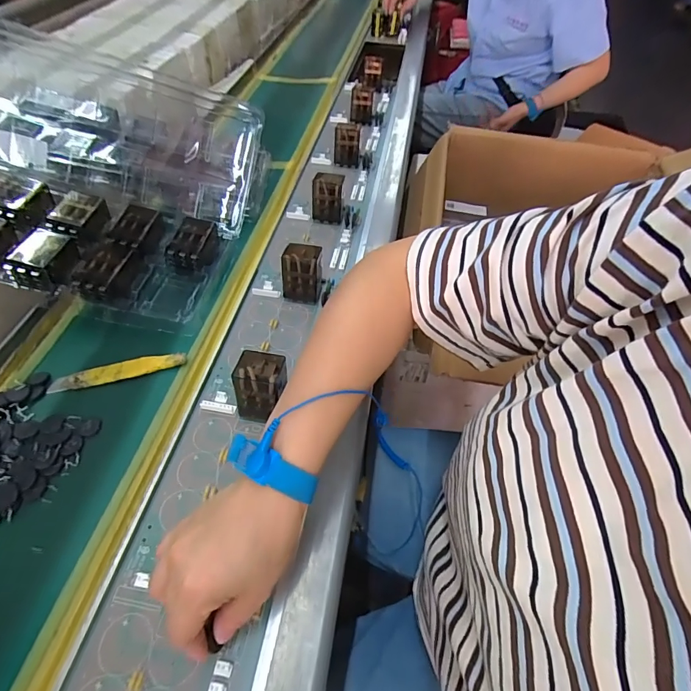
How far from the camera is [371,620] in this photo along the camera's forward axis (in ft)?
1.54

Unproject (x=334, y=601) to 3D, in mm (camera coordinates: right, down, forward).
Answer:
(-8, 191, 306)

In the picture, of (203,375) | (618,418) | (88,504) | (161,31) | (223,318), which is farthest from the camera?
(161,31)

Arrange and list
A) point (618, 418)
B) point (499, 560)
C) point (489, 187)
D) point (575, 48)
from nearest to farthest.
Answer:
point (618, 418)
point (499, 560)
point (489, 187)
point (575, 48)

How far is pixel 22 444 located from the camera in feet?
1.23

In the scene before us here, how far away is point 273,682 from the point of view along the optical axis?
274 mm

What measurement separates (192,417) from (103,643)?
0.18 m

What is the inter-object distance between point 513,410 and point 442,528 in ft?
0.62

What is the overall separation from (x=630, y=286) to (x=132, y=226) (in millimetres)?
500

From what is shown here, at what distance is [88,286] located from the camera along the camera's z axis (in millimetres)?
435

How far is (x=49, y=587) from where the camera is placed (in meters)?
0.31

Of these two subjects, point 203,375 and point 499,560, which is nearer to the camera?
point 499,560

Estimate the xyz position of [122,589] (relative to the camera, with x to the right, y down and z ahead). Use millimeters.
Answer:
(-171, 187, 315)

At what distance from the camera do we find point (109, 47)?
0.76 m

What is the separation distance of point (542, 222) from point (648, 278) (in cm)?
8.4

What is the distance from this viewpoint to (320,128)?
0.78 metres

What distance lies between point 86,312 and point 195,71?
0.72 m

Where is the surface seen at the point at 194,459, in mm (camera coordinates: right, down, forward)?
(-139, 105, 380)

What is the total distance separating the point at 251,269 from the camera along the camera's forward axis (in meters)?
0.53

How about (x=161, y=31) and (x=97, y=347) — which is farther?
(x=161, y=31)

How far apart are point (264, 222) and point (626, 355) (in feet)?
1.64

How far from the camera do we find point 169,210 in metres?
0.57

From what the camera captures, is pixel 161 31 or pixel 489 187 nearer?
pixel 489 187
